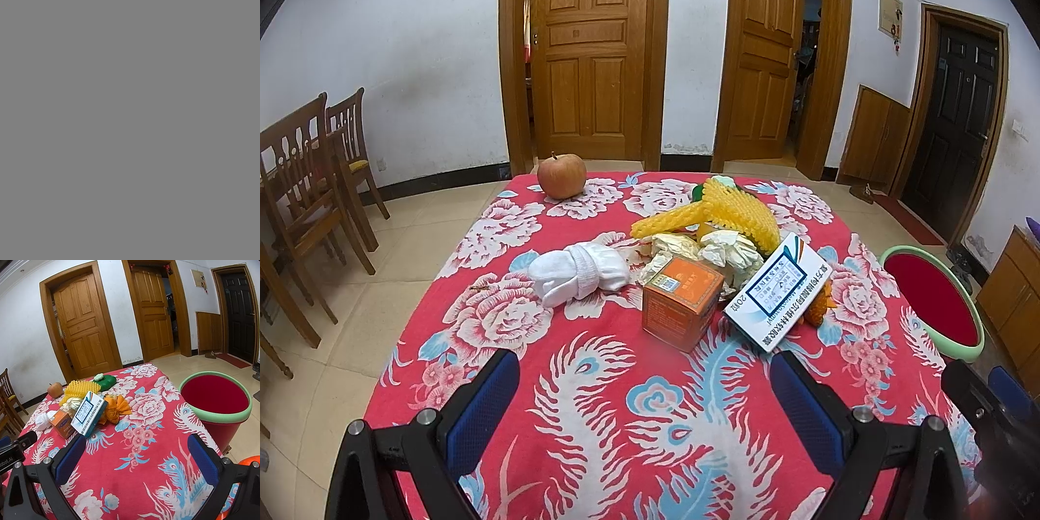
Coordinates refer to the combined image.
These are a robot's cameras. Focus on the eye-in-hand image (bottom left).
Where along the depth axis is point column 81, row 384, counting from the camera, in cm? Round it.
30 cm
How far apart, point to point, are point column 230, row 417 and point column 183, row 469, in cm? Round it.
16 cm
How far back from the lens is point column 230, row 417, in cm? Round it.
20 cm
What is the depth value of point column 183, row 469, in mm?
141 mm
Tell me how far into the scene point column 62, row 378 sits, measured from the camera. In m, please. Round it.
1.87 m
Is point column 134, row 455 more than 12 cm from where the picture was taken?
yes
